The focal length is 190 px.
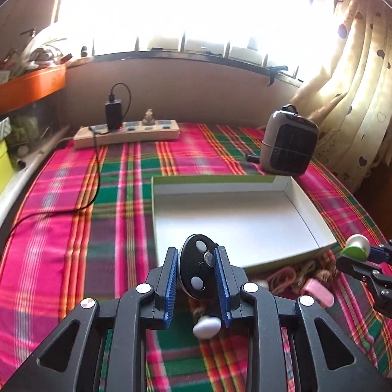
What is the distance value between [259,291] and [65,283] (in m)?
0.196

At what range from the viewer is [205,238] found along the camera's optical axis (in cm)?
12.2

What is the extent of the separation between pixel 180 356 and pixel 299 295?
0.151 m

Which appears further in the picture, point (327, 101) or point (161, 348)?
point (327, 101)

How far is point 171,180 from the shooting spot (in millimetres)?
254

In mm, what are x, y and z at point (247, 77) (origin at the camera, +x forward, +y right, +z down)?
(493, 164, -383)

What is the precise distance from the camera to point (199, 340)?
134 millimetres

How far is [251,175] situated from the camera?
0.916 feet

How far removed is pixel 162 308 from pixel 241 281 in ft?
0.124

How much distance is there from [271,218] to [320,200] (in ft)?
0.516

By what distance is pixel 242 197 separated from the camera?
0.287 metres

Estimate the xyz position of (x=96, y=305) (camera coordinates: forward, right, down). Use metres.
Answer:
(0.058, -0.040, 0.044)

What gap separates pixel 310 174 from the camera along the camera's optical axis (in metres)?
0.402

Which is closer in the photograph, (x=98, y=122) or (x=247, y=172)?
(x=247, y=172)

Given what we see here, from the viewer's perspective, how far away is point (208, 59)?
45.0 cm

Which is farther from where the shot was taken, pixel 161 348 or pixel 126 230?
pixel 126 230

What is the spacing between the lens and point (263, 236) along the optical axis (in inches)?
9.26
